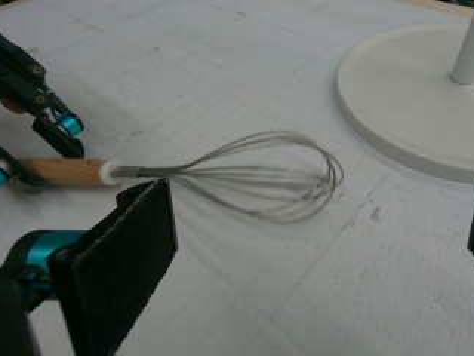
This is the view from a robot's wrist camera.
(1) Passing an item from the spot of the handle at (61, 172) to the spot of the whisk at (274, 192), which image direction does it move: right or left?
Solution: right
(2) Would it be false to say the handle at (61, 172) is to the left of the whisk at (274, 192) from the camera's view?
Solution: no
